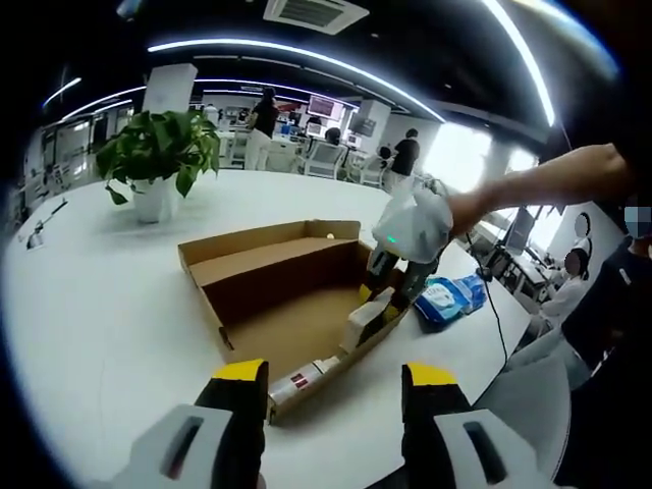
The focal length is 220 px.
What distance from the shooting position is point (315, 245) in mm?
383

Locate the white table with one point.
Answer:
[112,294]

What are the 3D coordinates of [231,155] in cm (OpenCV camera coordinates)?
(-145.2, -153.0, 244.6)

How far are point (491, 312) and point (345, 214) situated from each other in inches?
23.30

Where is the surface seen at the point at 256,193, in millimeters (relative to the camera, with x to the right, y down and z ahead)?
(-290, -262, 709)

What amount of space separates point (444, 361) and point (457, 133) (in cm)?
532.1

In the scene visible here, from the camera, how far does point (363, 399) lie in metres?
0.241

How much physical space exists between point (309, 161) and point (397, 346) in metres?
2.690

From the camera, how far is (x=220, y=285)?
0.749 ft

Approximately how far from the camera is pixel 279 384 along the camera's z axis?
8.04 inches

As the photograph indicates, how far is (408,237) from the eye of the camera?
199 millimetres

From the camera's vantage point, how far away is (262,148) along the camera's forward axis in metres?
2.319

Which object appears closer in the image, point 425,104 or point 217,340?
point 217,340

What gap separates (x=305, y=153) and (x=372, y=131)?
1457mm

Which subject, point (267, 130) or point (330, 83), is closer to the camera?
point (267, 130)

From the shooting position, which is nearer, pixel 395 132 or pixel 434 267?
pixel 434 267

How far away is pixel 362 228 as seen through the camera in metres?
0.690

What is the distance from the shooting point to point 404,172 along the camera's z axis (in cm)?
312.6
